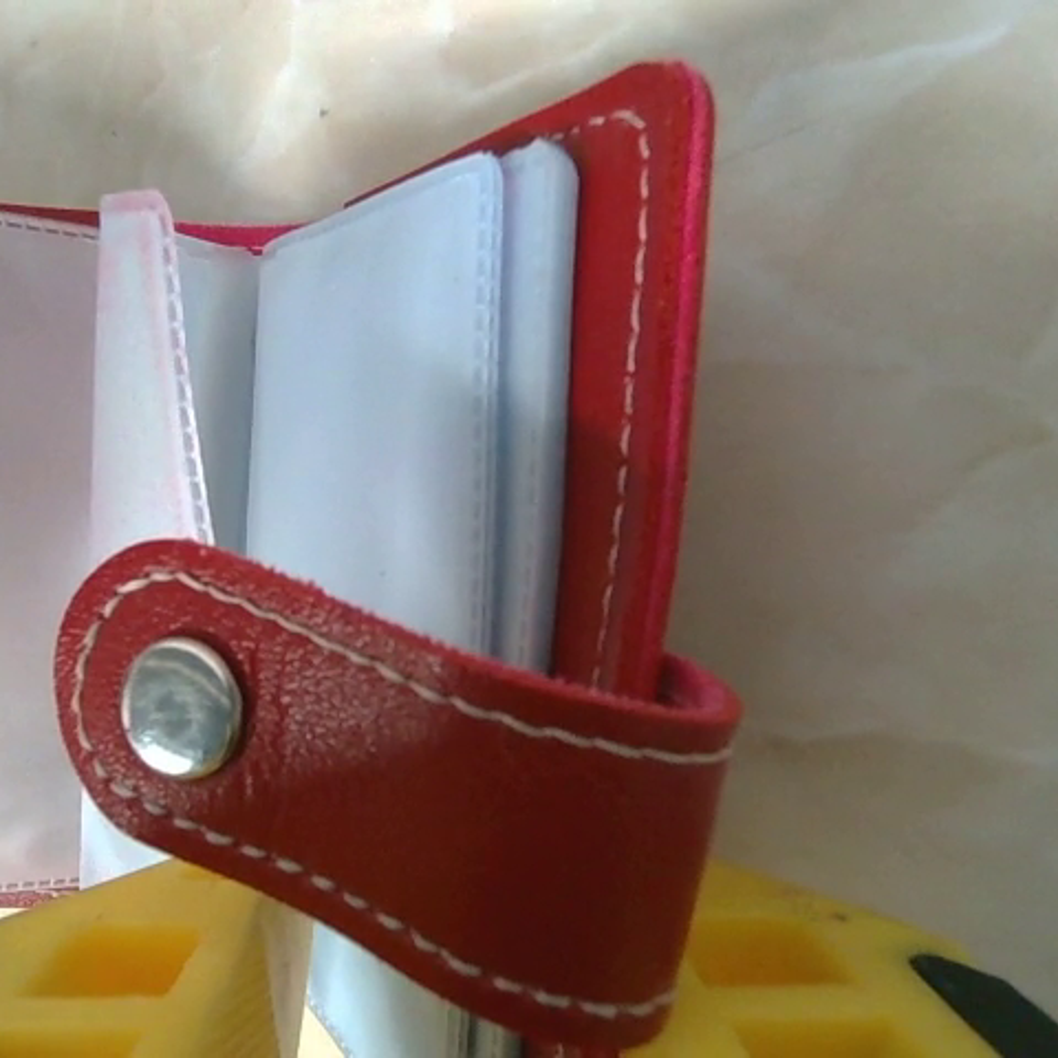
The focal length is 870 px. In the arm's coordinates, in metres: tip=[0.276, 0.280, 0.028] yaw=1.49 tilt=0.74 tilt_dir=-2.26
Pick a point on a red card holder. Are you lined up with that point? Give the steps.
Red card holder: pixel (499, 825)
Where the gripper would land, going straight down: (522, 817)
Offset right in the image ≈ 0.028 m, after correcting for the viewing angle (in raw pixels, the point is left of the landing spot)
Offset up in the image ≈ 0.021 m
Image right, in the arm's axes = (cos(yaw), sin(yaw)) = (cos(1.49), sin(1.49)) = (0.081, 0.997)
Image up, in the arm's axes = (-sin(yaw), cos(yaw)) = (-0.997, 0.081)
Move = offset right * image right + offset up * image up = 0.028 * (0.081, 0.997) + 0.021 * (-0.997, 0.081) = (-0.019, 0.030) m
Goal = tip + move = (0.276, 0.280) + (-0.019, 0.030) = (0.257, 0.310) m
Distance to move = sqrt((-0.019)^2 + 0.030^2) = 0.036 m
Lined up (within 0.02 m)? 0.036 >= 0.02, so no
